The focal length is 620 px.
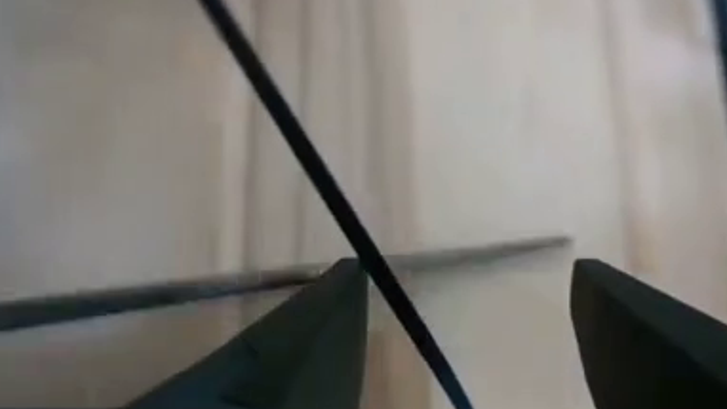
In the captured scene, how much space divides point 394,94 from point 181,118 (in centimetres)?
5.3

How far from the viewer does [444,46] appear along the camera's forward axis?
0.162 metres

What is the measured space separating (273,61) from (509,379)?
97 mm

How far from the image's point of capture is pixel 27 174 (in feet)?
0.352

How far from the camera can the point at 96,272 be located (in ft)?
0.363

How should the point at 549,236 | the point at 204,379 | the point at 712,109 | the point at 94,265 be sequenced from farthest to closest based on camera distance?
1. the point at 712,109
2. the point at 549,236
3. the point at 94,265
4. the point at 204,379

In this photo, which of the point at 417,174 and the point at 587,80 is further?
the point at 587,80

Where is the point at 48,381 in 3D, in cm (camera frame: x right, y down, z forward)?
(-5.0, 2.8, 10.5)

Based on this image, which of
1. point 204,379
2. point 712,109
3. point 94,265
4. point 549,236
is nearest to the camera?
point 204,379

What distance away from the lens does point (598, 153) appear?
0.190 metres

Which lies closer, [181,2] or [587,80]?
[181,2]

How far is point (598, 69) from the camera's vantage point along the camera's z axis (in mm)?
196

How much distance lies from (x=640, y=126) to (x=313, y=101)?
125mm

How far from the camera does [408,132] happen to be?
15.2cm

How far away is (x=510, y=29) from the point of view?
17.7 centimetres

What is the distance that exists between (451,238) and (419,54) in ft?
0.158

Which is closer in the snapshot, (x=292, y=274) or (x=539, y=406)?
(x=292, y=274)

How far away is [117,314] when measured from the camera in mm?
111

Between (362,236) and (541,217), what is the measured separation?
6.0 cm

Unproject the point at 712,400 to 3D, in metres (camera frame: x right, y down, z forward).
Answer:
(0.037, 0.021, 0.063)

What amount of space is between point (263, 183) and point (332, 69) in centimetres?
3.3

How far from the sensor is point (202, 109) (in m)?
0.125

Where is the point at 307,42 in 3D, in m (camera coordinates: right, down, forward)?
(-0.012, -0.037, 0.140)
